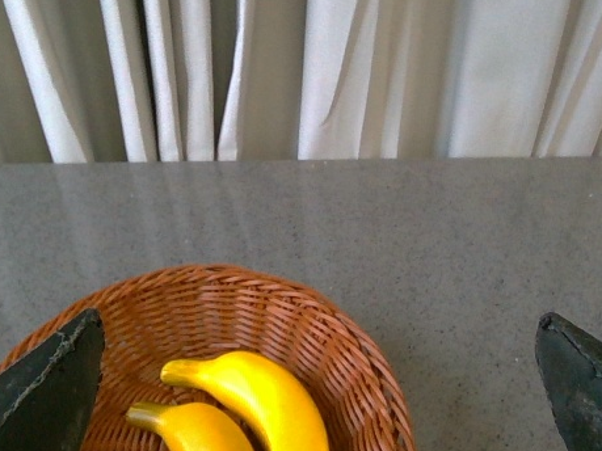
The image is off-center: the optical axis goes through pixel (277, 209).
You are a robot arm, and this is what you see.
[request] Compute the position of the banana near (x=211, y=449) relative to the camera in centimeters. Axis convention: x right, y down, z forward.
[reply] -3.5, 12.9, 27.8
